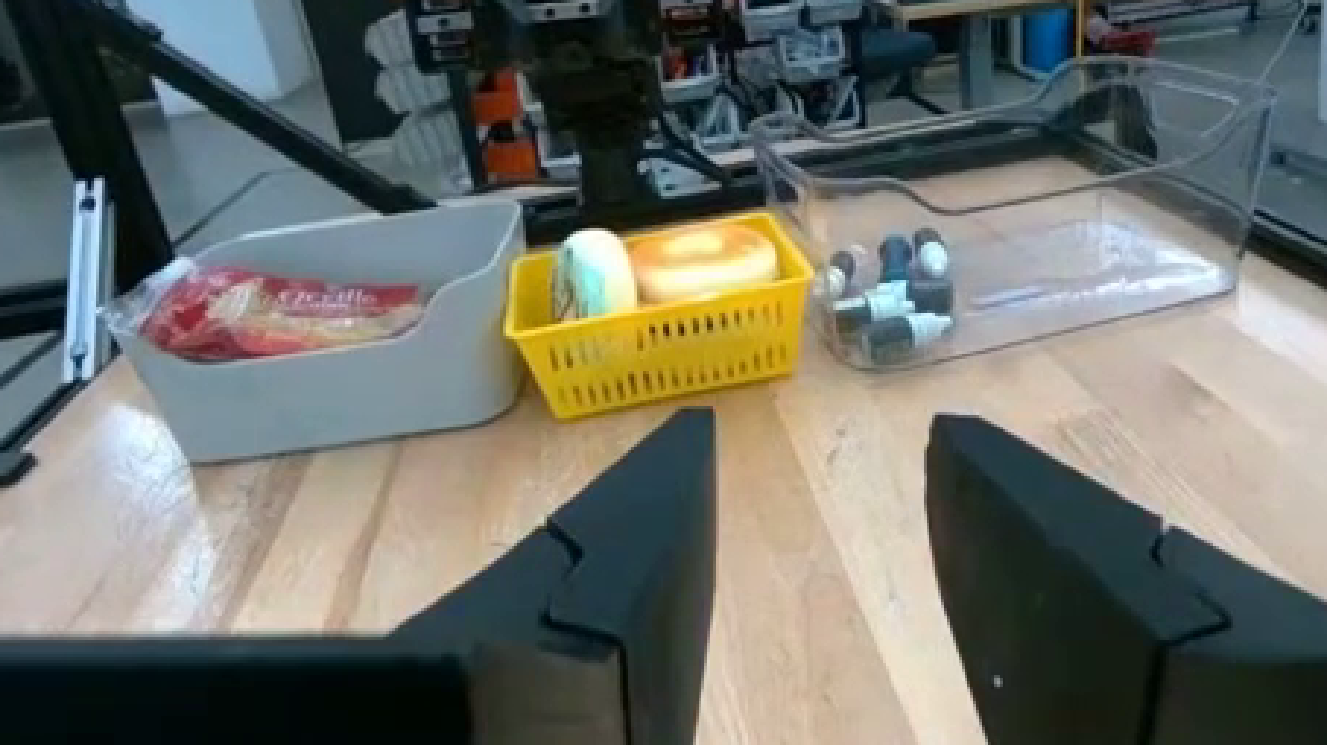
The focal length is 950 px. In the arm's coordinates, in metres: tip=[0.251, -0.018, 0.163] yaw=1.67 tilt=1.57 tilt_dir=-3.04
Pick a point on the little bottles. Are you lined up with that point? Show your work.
Little bottles: pixel (890, 299)
Spot straight below the gripper: below the picture
Error right in the picture ≈ 0.053 m
Error up in the picture ≈ 0.347 m
Picture right, in the arm's axes = (cos(yaw), sin(yaw)) = (cos(1.67), sin(1.67)) = (-0.099, 0.995)
Picture up, in the arm's axes = (-sin(yaw), cos(yaw)) = (-0.995, -0.099)
Move = error right × picture right + error up × picture up = 0.053 × (-0.099, 0.995) + 0.347 × (-0.995, -0.099) = (-0.351, 0.018) m
New position = tip + move = (0.251, -0.018) + (-0.351, 0.018) = (-0.100, 0.000) m
Distance to move = √((-0.351)² + 0.018²) = 0.351 m
Lined up (within 0.02 m)? 0.351 ≥ 0.02, so no
